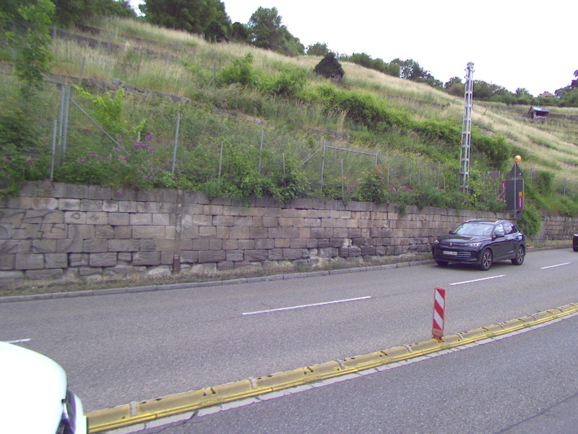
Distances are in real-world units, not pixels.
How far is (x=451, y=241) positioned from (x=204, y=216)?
876 centimetres

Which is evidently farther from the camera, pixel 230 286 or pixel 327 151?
pixel 327 151

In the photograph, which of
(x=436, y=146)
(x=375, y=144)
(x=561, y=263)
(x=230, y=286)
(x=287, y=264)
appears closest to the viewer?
(x=230, y=286)

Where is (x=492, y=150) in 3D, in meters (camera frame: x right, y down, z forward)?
(13.40, -4.24, 25.17)

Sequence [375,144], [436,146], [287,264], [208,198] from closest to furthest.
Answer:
1. [208,198]
2. [287,264]
3. [375,144]
4. [436,146]

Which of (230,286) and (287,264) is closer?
(230,286)

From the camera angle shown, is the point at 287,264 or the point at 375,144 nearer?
the point at 287,264

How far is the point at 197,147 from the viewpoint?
40.1ft

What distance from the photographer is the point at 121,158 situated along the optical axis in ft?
29.1

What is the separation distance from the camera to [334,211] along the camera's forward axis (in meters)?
12.5

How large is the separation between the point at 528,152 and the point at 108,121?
1382 inches

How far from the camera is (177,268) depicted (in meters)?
9.96

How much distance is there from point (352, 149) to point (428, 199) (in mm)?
3992

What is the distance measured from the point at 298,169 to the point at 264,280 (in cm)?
468

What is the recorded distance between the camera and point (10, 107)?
930cm

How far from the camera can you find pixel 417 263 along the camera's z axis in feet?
44.7

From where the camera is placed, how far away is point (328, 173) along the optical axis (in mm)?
13442

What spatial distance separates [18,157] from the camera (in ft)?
29.1

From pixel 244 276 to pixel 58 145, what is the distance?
214 inches

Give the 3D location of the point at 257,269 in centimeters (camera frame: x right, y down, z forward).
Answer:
(-85, 138, 1082)

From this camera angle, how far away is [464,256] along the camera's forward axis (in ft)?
44.0

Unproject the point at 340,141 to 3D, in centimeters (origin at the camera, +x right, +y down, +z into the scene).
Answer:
(224, -314, 1688)

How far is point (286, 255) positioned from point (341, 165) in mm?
5230
